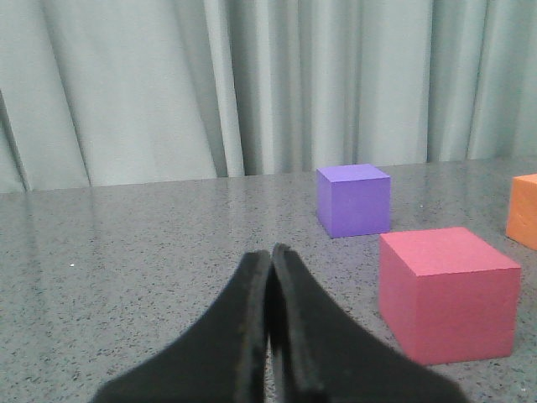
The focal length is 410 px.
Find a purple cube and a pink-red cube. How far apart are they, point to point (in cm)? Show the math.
Purple cube: pixel (354, 199), depth ≈ 40.8 cm
Pink-red cube: pixel (448, 290), depth ≈ 22.8 cm
Difference across the image ≈ 4.5 cm
Depth difference = 40.8 - 22.8 = 18.0 cm
Total distance = sqrt(difference across the image^2 + depth difference^2) = sqrt(4.5^2 + 18.0^2) = 18.6 cm
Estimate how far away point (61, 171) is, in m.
0.643
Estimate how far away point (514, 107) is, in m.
0.693
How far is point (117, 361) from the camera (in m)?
0.258
